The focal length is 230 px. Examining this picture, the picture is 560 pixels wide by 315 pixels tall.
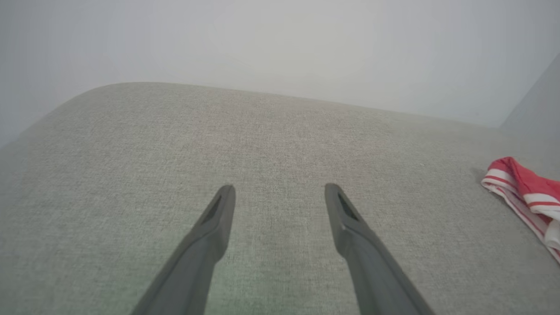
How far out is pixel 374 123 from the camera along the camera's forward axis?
0.288m

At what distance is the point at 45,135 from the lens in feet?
0.747

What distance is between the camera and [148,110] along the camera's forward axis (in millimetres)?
269

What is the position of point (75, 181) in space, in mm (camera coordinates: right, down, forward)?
(-169, 20, 180)

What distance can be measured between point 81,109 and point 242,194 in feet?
0.819

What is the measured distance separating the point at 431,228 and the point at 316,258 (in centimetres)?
9.9

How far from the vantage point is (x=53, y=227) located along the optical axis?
0.496 ft

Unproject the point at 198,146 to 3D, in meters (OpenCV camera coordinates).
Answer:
(-0.081, -0.011, 0.222)

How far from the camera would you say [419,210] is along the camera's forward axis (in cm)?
18.5

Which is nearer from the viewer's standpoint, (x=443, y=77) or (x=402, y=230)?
(x=402, y=230)

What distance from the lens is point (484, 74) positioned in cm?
52.9

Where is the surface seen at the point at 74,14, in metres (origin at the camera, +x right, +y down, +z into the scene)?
(-0.415, -0.289, 0.422)

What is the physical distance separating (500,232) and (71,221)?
334 mm

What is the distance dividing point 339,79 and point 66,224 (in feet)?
1.736

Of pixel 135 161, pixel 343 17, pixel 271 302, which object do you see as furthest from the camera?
pixel 343 17

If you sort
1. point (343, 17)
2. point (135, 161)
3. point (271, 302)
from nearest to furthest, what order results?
1. point (271, 302)
2. point (135, 161)
3. point (343, 17)

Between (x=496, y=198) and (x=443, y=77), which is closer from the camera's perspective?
(x=496, y=198)

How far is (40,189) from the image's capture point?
173 millimetres

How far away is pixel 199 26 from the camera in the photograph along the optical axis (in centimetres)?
44.6

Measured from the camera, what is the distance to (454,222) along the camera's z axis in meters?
0.179

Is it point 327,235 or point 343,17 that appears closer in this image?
point 327,235

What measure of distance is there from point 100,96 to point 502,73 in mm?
851

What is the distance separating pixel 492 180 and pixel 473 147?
0.068 metres
